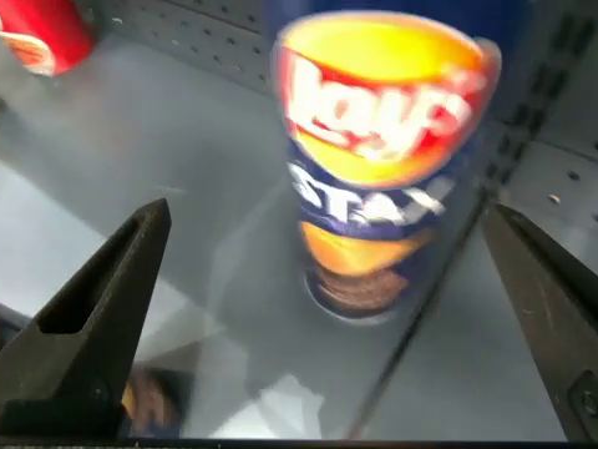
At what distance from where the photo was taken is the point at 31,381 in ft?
0.214

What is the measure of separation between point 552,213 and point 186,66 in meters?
0.304

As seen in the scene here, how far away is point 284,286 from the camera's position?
25.3 cm

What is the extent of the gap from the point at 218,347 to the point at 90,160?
0.612 ft

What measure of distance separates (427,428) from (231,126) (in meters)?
0.241

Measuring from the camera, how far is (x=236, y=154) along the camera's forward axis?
305mm

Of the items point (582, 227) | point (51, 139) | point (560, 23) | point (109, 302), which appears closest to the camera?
point (109, 302)

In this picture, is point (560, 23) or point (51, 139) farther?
point (51, 139)

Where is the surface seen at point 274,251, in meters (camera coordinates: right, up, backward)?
(-0.016, -0.017, -0.265)

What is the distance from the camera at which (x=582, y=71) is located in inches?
6.99

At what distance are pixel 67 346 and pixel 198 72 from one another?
317 millimetres

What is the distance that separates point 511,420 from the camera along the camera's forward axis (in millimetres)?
194

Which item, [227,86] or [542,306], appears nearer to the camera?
[542,306]

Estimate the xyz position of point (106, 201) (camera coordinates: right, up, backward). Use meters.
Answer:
(-0.141, 0.017, -0.298)

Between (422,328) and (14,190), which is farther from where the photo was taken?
(14,190)

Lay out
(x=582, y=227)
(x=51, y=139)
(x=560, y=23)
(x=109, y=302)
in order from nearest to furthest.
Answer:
(x=109, y=302)
(x=560, y=23)
(x=582, y=227)
(x=51, y=139)

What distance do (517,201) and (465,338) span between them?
101 mm

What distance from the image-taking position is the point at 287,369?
8.84 inches

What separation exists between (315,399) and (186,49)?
0.290 meters

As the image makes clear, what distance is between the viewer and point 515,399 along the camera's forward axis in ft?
0.652

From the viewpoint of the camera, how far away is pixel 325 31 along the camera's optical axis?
90mm

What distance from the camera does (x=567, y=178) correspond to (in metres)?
0.224

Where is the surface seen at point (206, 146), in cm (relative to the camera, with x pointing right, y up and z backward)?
(-7.1, 5.9, -31.0)
